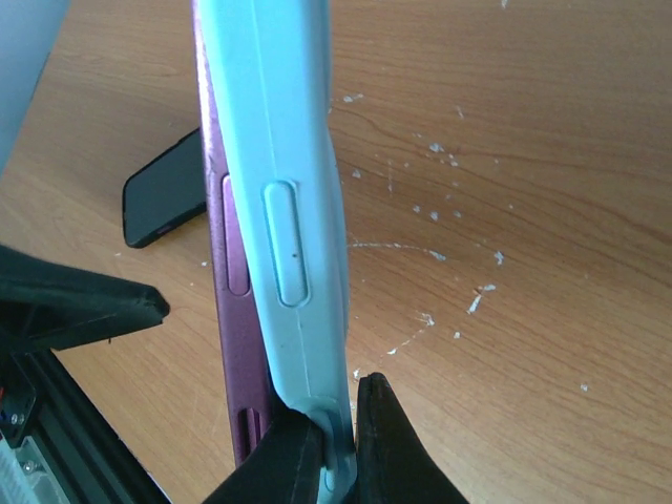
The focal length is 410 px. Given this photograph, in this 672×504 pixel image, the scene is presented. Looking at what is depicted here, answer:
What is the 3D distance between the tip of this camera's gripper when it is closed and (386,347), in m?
0.159

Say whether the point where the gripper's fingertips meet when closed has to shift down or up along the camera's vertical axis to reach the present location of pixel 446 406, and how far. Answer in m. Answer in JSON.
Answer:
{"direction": "down", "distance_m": 0.054}

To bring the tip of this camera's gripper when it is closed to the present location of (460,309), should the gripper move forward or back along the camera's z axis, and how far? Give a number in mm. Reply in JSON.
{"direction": "forward", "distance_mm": 136}

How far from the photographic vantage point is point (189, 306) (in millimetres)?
343

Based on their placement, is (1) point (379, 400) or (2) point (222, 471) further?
(2) point (222, 471)

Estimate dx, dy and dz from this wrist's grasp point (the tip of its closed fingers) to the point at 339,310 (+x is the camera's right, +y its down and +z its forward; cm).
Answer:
(-0.1, -2.4, -3.8)

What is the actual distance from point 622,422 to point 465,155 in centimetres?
15.7

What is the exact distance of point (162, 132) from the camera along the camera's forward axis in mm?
407

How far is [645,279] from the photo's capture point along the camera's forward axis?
0.190m

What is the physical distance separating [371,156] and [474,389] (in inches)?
6.22

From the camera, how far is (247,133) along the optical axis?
0.153 ft

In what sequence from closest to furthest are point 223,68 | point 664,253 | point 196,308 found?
point 223,68 < point 664,253 < point 196,308

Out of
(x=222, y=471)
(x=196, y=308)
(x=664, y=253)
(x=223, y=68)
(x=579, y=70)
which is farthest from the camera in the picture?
(x=196, y=308)

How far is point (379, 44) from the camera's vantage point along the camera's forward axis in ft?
0.958

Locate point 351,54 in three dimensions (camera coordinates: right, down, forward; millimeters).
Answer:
(12, -145, 304)

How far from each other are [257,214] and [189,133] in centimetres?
34.7

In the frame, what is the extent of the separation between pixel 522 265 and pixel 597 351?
5.4 cm

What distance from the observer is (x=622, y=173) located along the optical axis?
0.665 ft

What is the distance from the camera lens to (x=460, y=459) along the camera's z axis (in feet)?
0.713

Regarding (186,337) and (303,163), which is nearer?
(303,163)

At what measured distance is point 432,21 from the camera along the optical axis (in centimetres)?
27.3

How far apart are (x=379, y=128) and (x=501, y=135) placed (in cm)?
8.0

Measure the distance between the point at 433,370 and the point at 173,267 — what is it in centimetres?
24.2

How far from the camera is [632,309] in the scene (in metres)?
0.191

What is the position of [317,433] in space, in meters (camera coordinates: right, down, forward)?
(-0.003, 0.032, 0.070)

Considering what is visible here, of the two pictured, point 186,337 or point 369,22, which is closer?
point 369,22

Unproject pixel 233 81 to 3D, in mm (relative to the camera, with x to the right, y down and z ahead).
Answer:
(-11, -19, 45)
